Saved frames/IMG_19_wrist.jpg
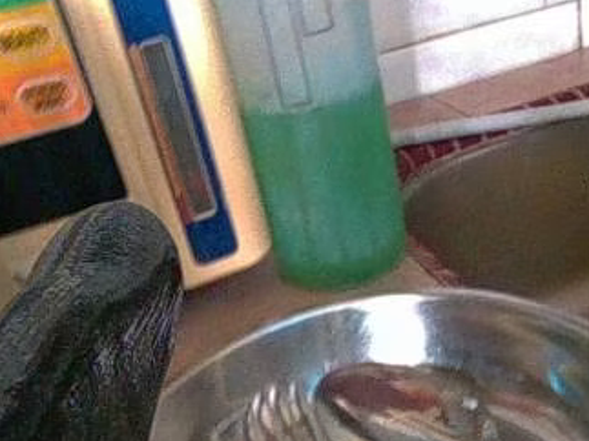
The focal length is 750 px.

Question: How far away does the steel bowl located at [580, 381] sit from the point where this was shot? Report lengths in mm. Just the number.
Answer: 213

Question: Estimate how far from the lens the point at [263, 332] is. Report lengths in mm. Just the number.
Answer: 248

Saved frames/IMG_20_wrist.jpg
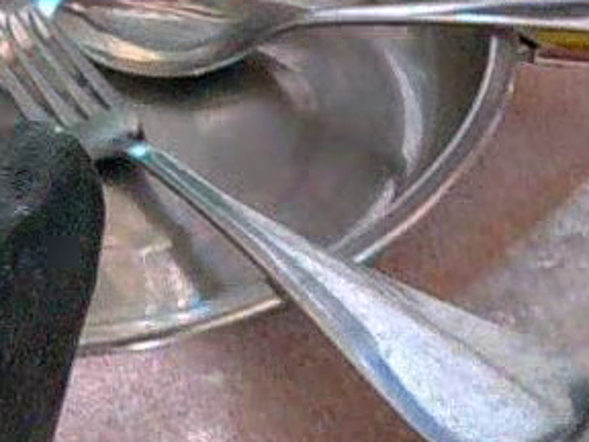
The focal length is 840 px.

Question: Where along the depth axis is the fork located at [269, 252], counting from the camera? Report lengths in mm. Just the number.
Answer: 137

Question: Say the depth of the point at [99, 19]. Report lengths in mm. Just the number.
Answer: 235

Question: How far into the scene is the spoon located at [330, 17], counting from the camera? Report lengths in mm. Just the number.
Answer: 195

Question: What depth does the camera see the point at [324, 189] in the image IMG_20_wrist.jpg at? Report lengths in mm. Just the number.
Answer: 193

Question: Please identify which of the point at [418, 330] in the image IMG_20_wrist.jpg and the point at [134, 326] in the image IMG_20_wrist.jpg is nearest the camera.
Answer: point at [418, 330] in the image IMG_20_wrist.jpg

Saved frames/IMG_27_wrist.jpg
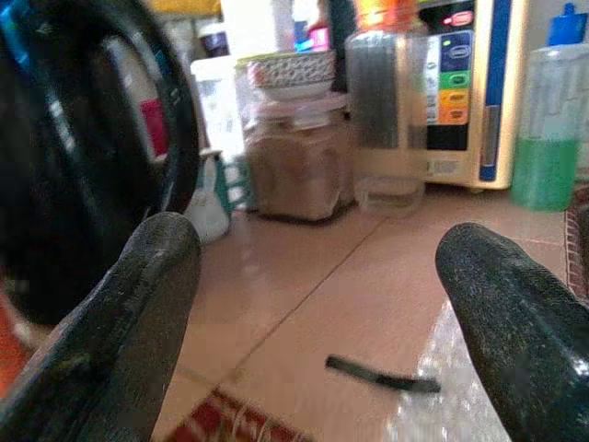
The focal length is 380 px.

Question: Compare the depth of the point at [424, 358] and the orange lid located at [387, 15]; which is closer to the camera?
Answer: point at [424, 358]

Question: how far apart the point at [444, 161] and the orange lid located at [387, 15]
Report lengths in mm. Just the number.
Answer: 186

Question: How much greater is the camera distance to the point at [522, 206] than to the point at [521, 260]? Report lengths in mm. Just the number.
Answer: 360

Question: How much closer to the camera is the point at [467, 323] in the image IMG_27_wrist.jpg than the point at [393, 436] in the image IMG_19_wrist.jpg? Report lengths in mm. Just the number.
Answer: 141

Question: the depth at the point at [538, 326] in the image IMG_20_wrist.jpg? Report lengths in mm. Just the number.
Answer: 145

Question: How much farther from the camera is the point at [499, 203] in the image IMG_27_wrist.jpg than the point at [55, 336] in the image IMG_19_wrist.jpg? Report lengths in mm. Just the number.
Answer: 380

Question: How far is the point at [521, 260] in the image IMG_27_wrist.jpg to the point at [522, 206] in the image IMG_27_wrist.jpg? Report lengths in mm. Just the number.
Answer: 422

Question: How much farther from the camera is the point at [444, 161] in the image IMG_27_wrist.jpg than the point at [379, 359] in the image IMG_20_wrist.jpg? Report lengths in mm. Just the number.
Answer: 343

